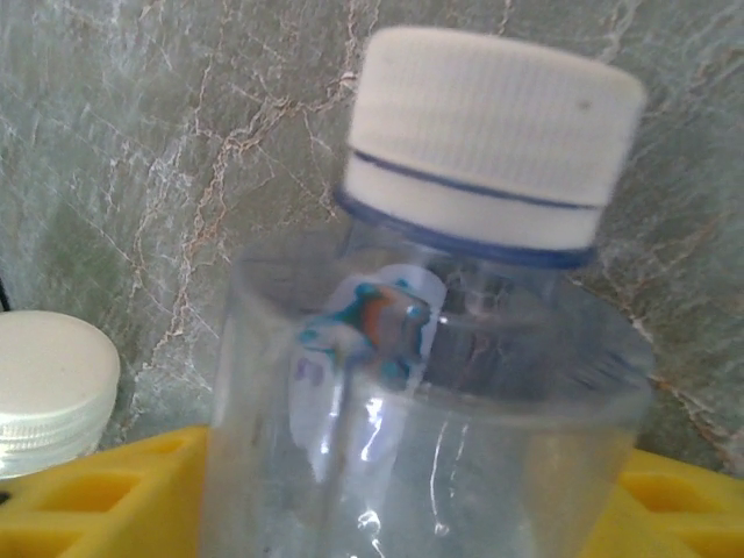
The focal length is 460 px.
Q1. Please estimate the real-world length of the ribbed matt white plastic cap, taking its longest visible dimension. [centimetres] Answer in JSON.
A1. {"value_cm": 4.9}

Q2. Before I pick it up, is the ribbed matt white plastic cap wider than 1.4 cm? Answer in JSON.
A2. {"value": true}

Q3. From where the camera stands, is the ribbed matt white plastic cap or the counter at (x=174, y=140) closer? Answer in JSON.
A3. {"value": "ribbed matt white plastic cap"}

